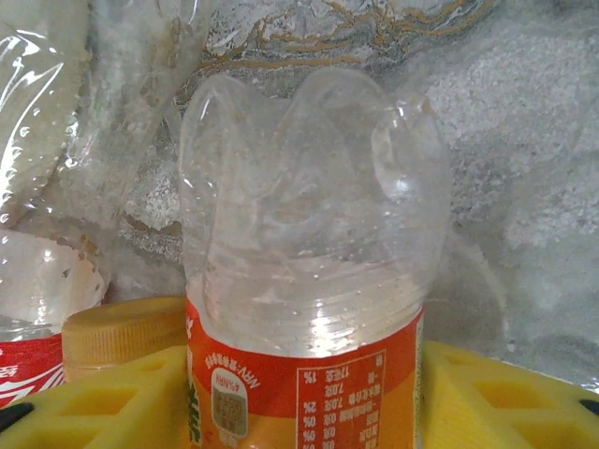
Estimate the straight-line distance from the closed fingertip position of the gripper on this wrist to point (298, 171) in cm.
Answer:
5.0

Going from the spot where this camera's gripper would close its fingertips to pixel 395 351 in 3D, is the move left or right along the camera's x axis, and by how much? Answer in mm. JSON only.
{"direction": "right", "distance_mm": 17}

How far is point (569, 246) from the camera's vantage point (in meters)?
0.09

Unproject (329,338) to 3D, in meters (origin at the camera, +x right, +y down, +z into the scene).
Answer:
(0.005, 0.021, 0.067)

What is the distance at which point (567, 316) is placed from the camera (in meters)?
0.09

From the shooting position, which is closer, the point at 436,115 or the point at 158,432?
the point at 158,432

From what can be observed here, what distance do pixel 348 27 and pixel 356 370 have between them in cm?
9.4

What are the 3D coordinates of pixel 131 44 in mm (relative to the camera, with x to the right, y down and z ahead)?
(-63, -67, 135)

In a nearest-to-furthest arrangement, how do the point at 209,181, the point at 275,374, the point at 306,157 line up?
the point at 275,374
the point at 306,157
the point at 209,181

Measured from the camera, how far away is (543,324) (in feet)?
0.32

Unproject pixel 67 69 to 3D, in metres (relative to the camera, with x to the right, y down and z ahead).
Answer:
(-0.095, -0.063, 0.147)

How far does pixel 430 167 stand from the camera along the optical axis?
101mm

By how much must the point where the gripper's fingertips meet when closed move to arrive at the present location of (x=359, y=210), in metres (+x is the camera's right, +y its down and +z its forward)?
(0.014, -0.039, 0.000)

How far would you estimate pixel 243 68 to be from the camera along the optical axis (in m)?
0.12

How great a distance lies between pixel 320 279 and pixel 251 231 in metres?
0.02

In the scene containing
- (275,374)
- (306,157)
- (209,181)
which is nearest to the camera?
(275,374)

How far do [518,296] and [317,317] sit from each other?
6.3cm

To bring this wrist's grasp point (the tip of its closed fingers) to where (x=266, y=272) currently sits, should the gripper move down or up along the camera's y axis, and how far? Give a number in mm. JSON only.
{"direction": "up", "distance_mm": 26}

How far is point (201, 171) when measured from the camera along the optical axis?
12.9cm

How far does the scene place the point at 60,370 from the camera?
12.4 centimetres

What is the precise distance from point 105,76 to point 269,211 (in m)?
0.10

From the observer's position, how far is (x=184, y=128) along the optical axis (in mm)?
128

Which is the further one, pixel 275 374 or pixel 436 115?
pixel 436 115

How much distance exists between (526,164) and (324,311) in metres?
0.07

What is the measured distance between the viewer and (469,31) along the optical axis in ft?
0.31

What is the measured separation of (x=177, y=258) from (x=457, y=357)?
10.1cm

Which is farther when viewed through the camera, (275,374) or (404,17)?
(404,17)
